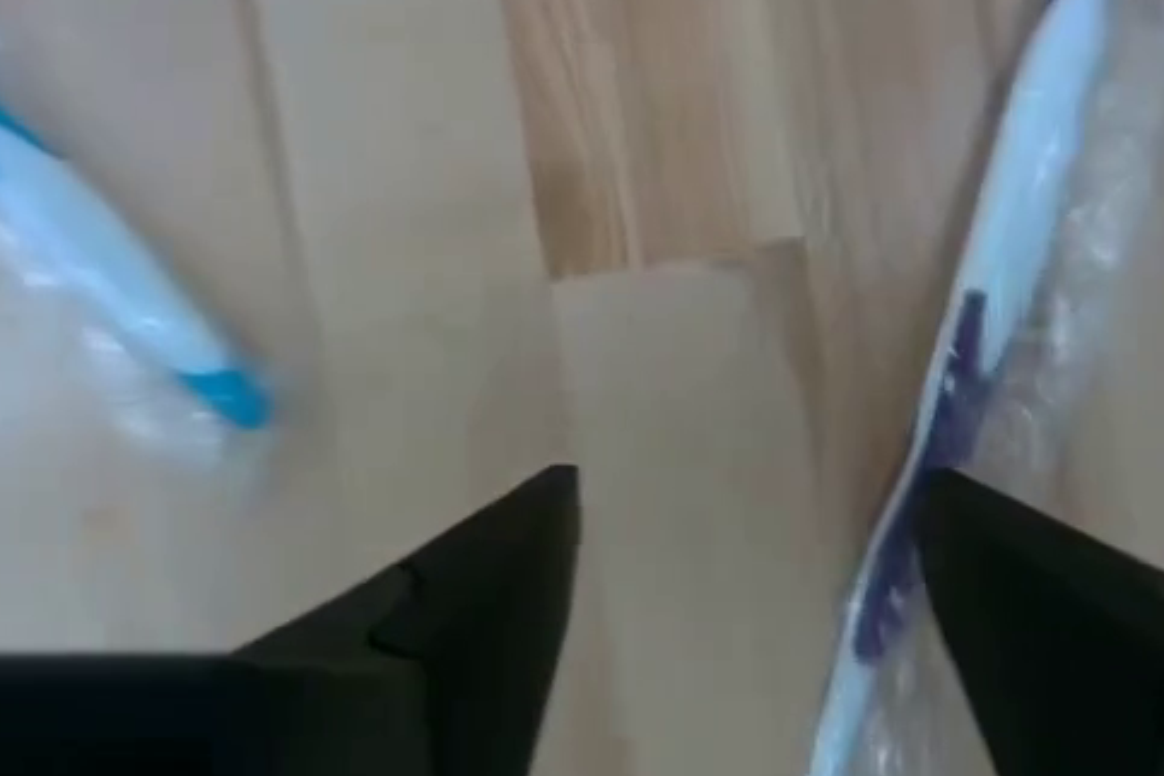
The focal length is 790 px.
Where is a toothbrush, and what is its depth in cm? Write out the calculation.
Position in the image: (56, 213)
Opposite edges: (45, 261), (103, 200)
Size in pixels = √((103 - 45)² + (261 - 200)²) = 84 px
Actual size ≈ 1.4 cm
Distance = focal length · actual size / size in pixels = 790 · 1.4 / 84 = 13.2 cm
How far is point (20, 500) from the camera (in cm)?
14.7
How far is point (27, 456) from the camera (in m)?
0.147
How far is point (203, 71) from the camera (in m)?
0.140
